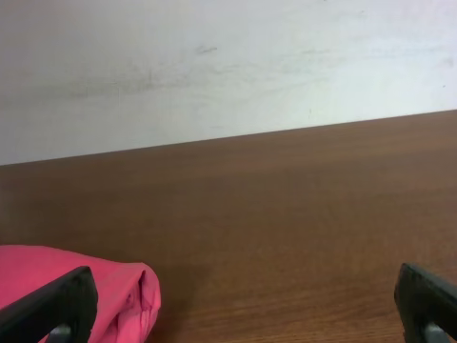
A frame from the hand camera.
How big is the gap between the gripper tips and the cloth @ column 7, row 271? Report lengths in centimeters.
28.5 centimetres
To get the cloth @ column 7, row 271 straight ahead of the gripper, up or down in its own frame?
down
